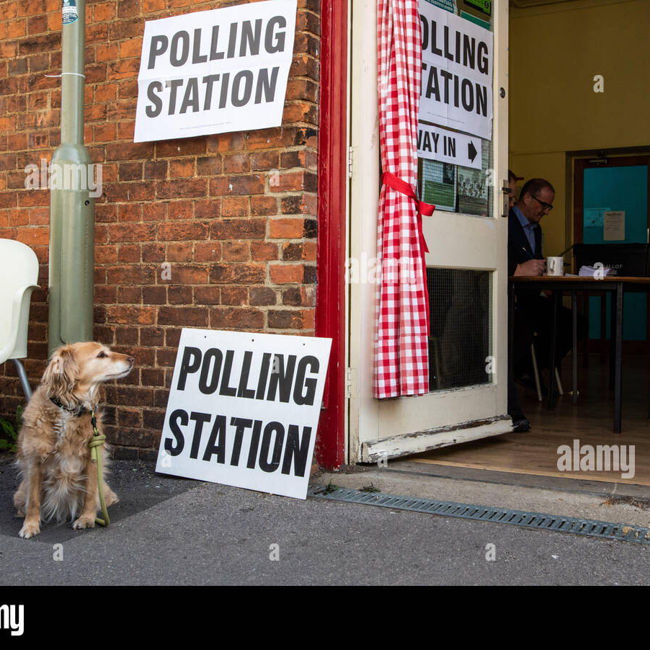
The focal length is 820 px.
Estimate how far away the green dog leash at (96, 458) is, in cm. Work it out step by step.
Edges: (96, 414), (101, 526)
True size ≈ 37.3 cm
Size in pixels = sqrt((101 - 96)^2 + (526 - 414)^2) = 112 px
Distance = focal length * true size / size in pixels = 820 * 37.3 / 112 = 273.1 cm
